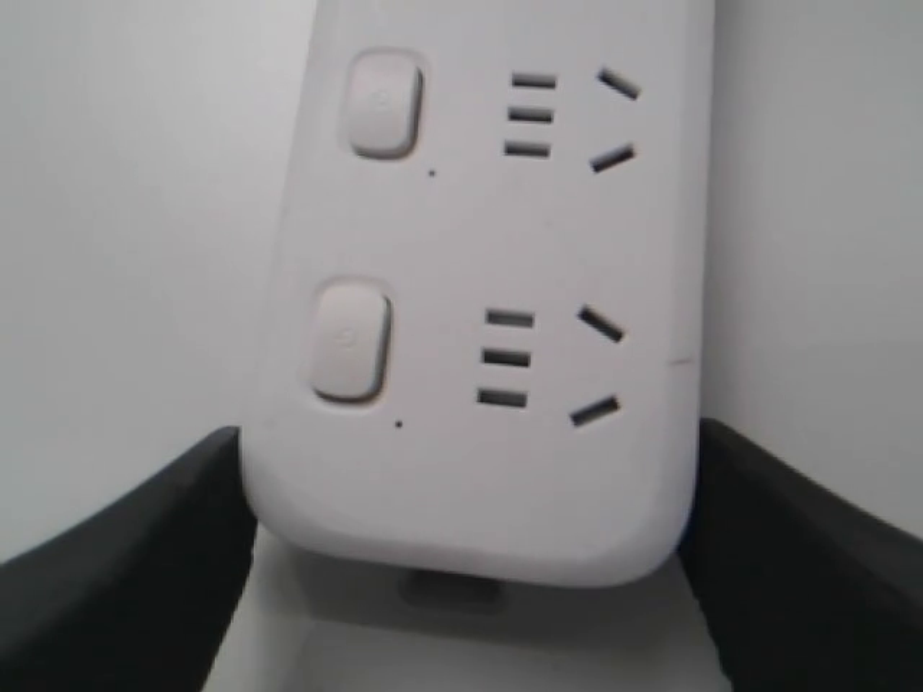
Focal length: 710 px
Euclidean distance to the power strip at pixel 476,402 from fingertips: 2 centimetres.
